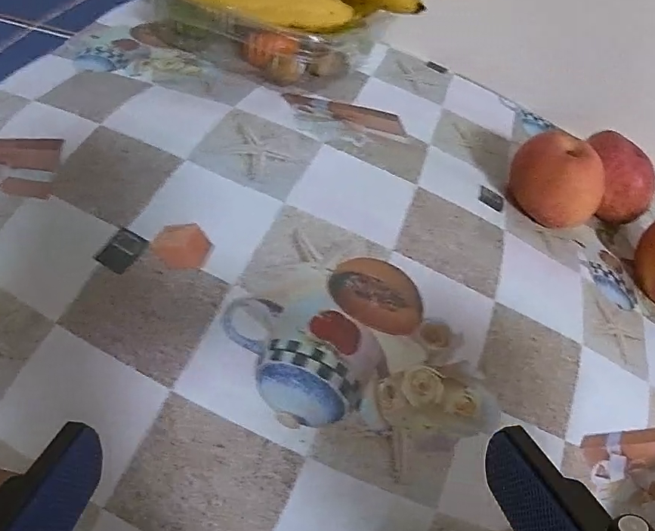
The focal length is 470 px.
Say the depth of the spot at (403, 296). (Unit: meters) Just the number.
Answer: 0.247
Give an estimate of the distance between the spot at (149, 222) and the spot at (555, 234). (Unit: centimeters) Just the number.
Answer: 27.9
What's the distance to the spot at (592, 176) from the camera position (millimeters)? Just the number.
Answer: 281
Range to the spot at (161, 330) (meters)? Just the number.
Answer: 0.205
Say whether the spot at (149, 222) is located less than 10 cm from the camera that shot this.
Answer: No
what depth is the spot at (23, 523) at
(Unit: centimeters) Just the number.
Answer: 6.0
